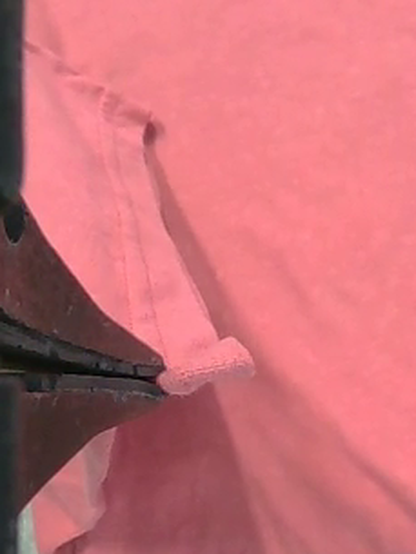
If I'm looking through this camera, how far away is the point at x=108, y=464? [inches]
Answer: 10.0
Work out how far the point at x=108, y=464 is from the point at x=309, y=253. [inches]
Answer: 4.3
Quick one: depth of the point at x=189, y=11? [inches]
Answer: 12.9
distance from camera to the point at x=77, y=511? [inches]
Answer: 9.6
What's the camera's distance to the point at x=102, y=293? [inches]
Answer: 10.4
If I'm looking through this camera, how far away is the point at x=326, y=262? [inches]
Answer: 10.8
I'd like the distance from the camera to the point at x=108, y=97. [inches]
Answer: 12.5
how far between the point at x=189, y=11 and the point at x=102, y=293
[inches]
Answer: 5.4
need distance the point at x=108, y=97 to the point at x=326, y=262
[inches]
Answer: 4.7
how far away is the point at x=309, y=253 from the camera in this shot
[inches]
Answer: 10.9
